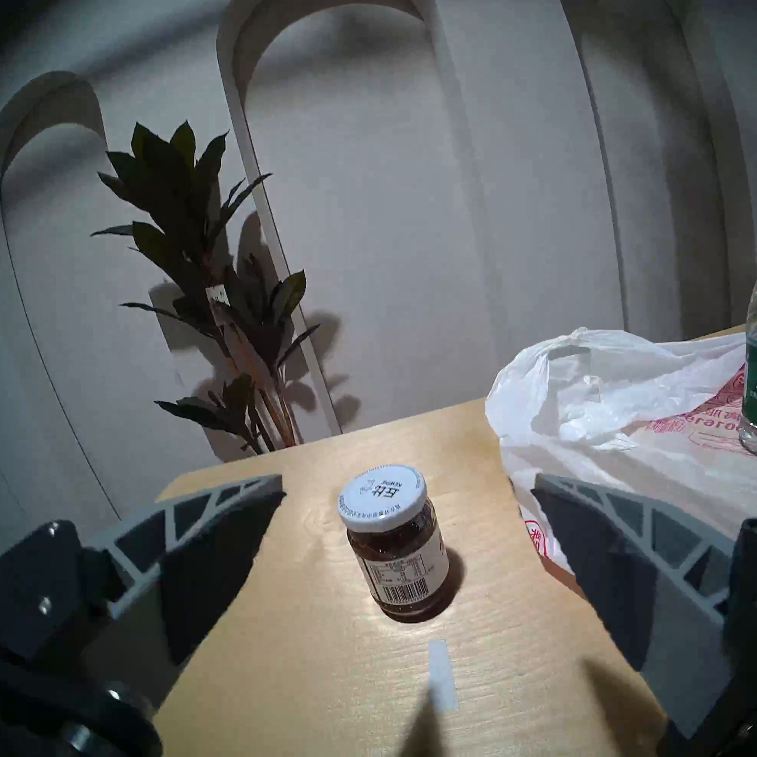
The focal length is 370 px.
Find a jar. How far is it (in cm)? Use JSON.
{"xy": [387, 511], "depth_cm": 20.4}
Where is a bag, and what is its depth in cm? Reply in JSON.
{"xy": [611, 408], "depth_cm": 37.1}
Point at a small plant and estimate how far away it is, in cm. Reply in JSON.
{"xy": [163, 179], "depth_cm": 92.2}
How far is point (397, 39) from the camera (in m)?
1.29
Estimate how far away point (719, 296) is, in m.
1.72
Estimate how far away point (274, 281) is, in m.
1.33
